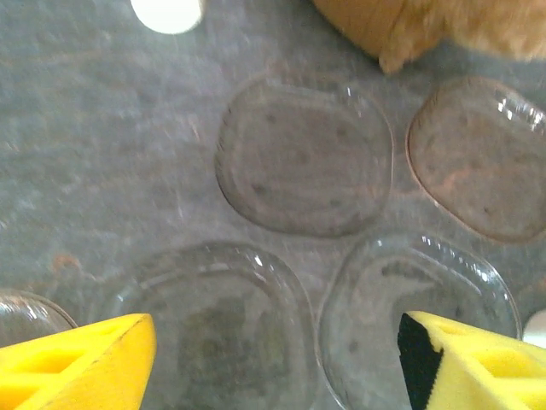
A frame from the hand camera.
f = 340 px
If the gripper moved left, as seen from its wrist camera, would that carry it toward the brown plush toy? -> no
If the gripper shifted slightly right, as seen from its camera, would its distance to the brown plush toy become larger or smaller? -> smaller
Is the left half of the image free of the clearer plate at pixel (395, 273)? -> yes
